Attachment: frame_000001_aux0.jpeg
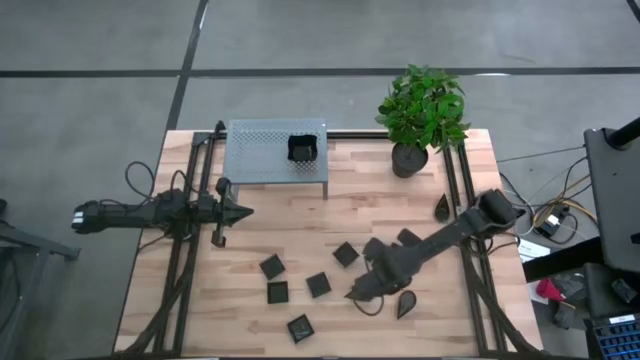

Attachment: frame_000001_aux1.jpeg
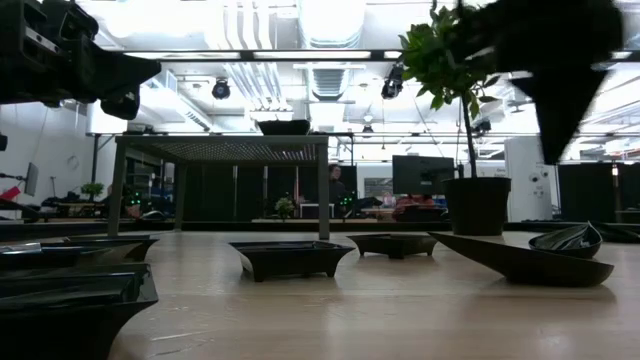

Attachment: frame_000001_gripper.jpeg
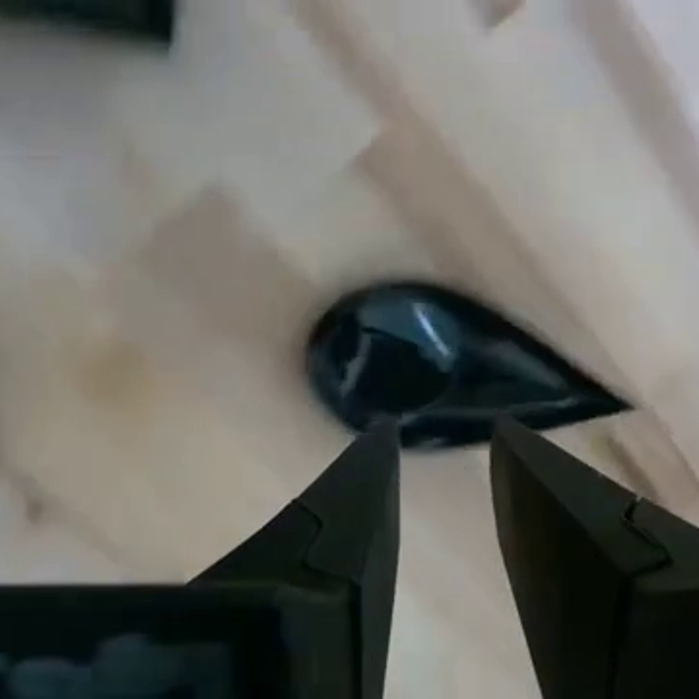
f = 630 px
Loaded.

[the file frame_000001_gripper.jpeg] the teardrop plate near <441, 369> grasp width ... 4.4 centimetres
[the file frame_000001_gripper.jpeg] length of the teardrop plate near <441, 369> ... 8.4 centimetres
